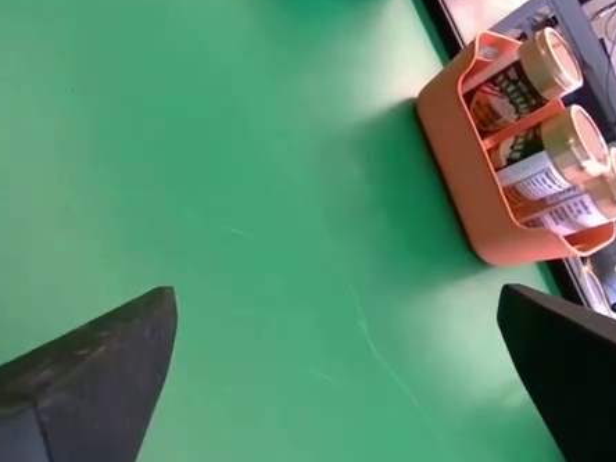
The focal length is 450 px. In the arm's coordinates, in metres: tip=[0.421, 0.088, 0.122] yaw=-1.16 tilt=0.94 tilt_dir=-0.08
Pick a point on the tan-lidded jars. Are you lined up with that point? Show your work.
Tan-lidded jars: pixel (551, 129)
Spot straight below the gripper: (168, 372)
Gap right in the image ≈ 0.253 m
Gap up in the image ≈ 0.194 m
Image right, in the arm's axes = (cos(yaw), sin(yaw)) = (cos(-1.16), sin(-1.16)) = (0.399, -0.917)
Image up, in the arm's axes = (-sin(yaw), cos(yaw)) = (0.917, 0.399)
Move = gap right × image right + gap up × image up = 0.253 × (0.399, -0.917) + 0.194 × (0.917, 0.399) = (0.279, -0.155) m
Target = tip + move = (0.421, 0.088) + (0.279, -0.155) = (0.700, -0.067) m
Length of the move = √(0.279² + (-0.155)²) = 0.319 m
Lined up (within 0.02 m)? 0.319 ≥ 0.02, so no
